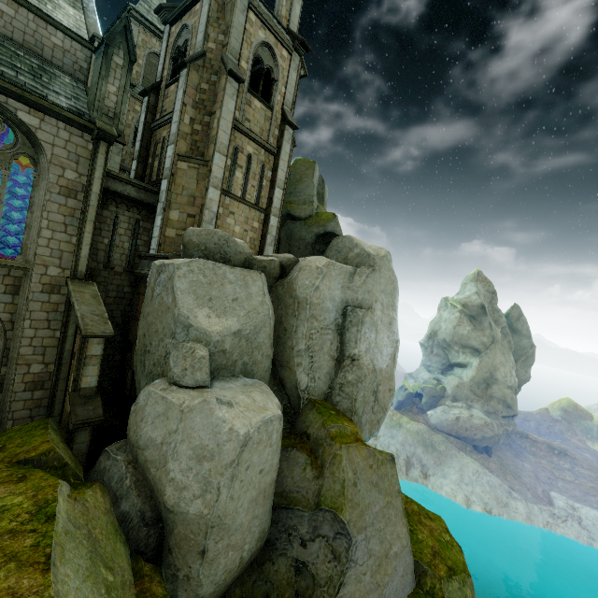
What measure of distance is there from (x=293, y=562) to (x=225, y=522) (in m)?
4.19

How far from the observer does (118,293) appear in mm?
14141

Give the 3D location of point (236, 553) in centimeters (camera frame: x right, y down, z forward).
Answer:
(-180, 736, 864)

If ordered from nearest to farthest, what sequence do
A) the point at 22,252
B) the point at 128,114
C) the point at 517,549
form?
the point at 22,252
the point at 128,114
the point at 517,549

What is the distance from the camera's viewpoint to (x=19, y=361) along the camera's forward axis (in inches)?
455

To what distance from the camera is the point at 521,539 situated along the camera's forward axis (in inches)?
1325

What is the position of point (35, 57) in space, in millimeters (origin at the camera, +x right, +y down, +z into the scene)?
(-11202, -10287, 12734)

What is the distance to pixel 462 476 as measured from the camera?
4012cm

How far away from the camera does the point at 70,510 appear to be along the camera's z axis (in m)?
6.63

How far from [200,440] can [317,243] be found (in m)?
14.7

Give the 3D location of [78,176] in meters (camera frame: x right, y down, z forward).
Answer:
(-9.02, -5.04, 12.26)

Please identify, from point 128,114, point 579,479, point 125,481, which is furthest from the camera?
point 579,479

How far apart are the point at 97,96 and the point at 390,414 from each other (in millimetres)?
51331

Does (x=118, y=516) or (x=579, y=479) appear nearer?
(x=118, y=516)

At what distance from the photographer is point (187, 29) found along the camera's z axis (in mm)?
15914

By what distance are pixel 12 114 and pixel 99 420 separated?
11.3 m

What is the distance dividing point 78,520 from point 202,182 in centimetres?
1297

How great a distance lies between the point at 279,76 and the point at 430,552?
80.2ft

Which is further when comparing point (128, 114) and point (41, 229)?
point (128, 114)

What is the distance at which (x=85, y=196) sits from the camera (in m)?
12.2

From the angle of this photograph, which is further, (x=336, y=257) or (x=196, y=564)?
(x=336, y=257)

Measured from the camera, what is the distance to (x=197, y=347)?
395 inches

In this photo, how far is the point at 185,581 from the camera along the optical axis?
796 centimetres
